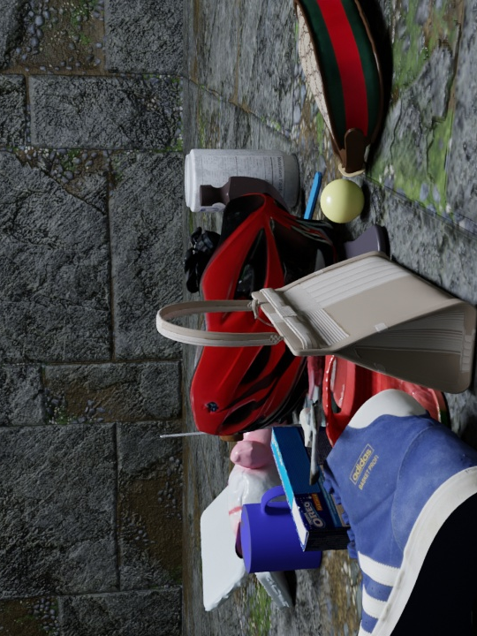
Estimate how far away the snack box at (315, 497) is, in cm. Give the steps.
Opposite edges: (287, 425), (329, 550)
Real span across the line of sight ≈ 11.9 cm
Apparent span = √((329 − 287)² + (550 − 425)²) = 132 px
Focal length ≈ 810 px
Depth = focal length × real span ÷ apparent span = 810 × 11.9 ÷ 132 = 73.0 cm
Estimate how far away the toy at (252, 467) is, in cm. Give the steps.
Opposite edges: (236, 442), (239, 554)
Real span across the line of sight ≈ 14.9 cm
Apparent span = √((239 − 236)² + (554 − 442)²) = 112 px
Depth = focal length × real span ÷ apparent span = 810 × 14.9 ÷ 112 = 107.8 cm
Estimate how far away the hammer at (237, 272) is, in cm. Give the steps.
Opposite edges: (234, 177), (237, 439)
Real span across the line of sight ≈ 32.1 cm
Apparent span = √((237 − 234)² + (439 − 177)²) = 262 px
Depth = focal length × real span ÷ apparent span = 810 × 32.1 ÷ 262 = 99.2 cm
